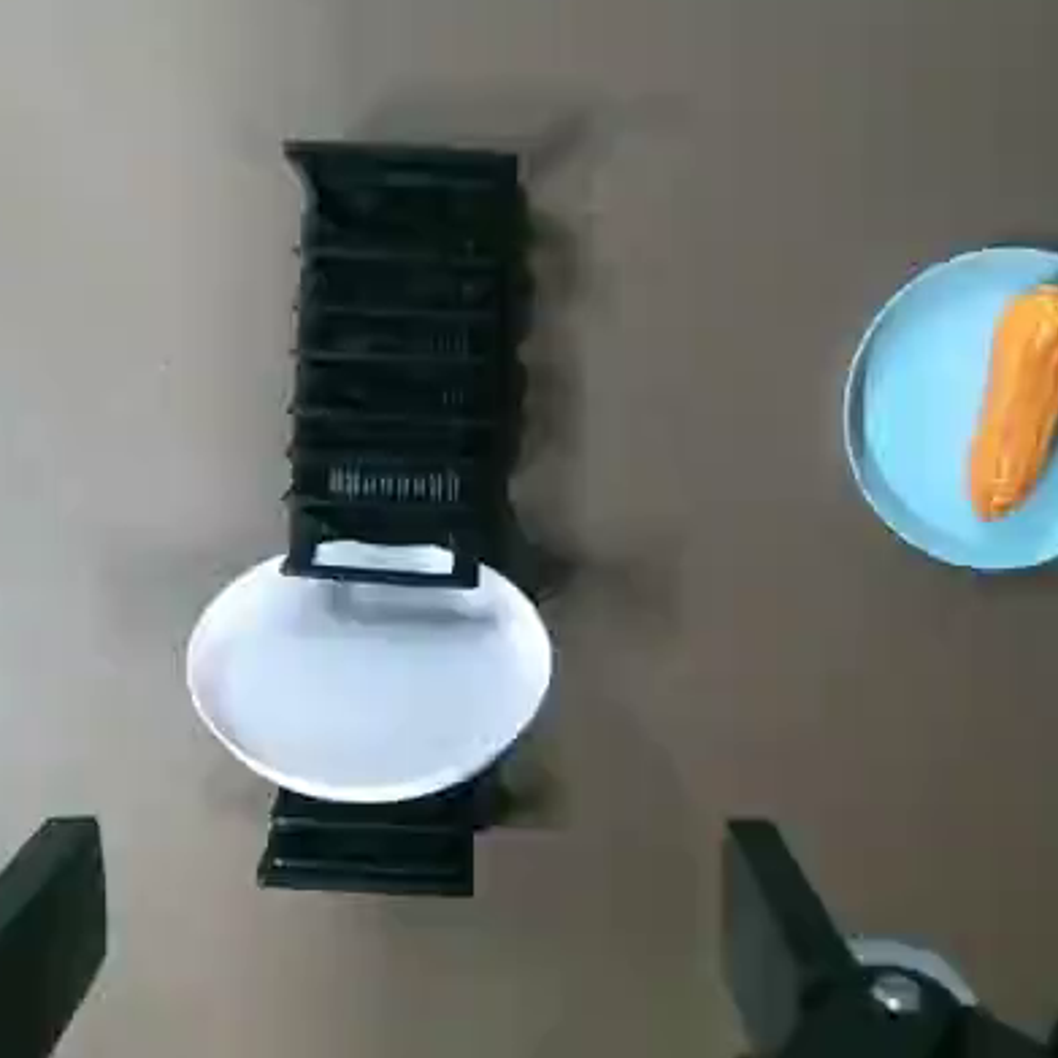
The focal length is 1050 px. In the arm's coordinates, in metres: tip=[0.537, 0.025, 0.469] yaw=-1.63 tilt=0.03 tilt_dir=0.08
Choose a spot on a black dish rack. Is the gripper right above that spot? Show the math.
Black dish rack: pixel (409, 377)
Going straight down, the gripper lands at: (467, 492)
Error right in the image ≈ -0.031 m
Error up in the image ≈ 0.063 m
Image right, in the arm's axes = (cos(yaw), sin(yaw)) = (cos(-1.63), sin(-1.63)) = (-0.059, -0.998)
Image up, in the arm's axes = (-sin(yaw), cos(yaw)) = (0.998, -0.059)
Move = error right · image right + error up · image up = -0.031 · (-0.059, -0.998) + 0.063 · (0.998, -0.059) = (0.065, 0.027) m
Target = tip + move = (0.537, 0.025) + (0.065, 0.027) = (0.602, 0.052) m
Length of the move = √(0.065² + 0.027²) = 0.070 m
Lined up (within 0.02 m)? 0.070 ≥ 0.02, so no
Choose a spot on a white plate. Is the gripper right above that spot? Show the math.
White plate: pixel (369, 694)
Going straight down, the gripper lands at: (467, 492)
Error right in the image ≈ -0.050 m
Error up in the image ≈ -0.100 m
Image right, in the arm's axes = (cos(yaw), sin(yaw)) = (cos(-1.63), sin(-1.63)) = (-0.059, -0.998)
Image up, in the arm's axes = (-sin(yaw), cos(yaw)) = (0.998, -0.059)
Move = error right · image right + error up · image up = -0.050 · (-0.059, -0.998) + (-0.100) · (0.998, -0.059) = (-0.097, 0.056) m
Target = tip + move = (0.537, 0.025) + (-0.097, 0.056) = (0.440, 0.081) m
Length of the move = √((-0.097)² + 0.056²) = 0.112 m
Lined up (within 0.02 m)? 0.112 ≥ 0.02, so no
